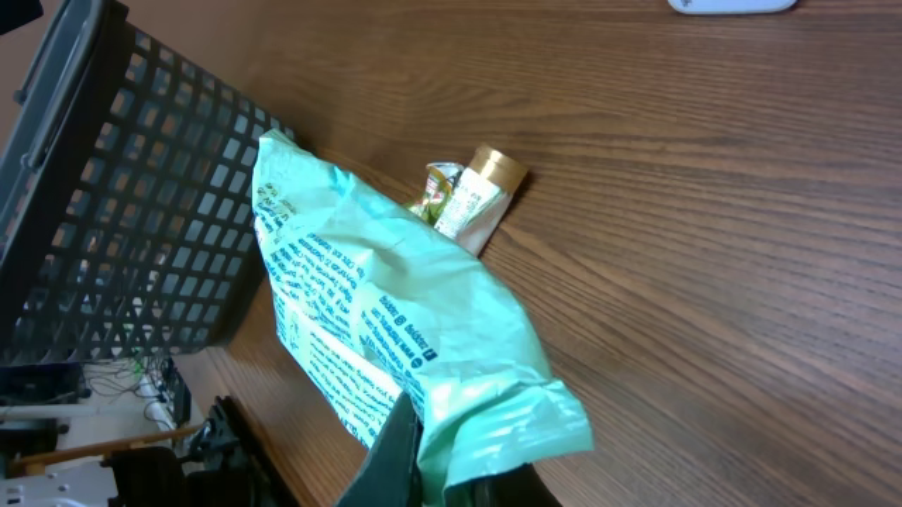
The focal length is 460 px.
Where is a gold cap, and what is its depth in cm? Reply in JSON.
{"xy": [493, 164], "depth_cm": 38.7}
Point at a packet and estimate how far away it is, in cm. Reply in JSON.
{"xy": [399, 317], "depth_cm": 8.7}
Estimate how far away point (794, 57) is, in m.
0.311
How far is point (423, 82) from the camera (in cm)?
54.0
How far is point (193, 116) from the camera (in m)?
0.489
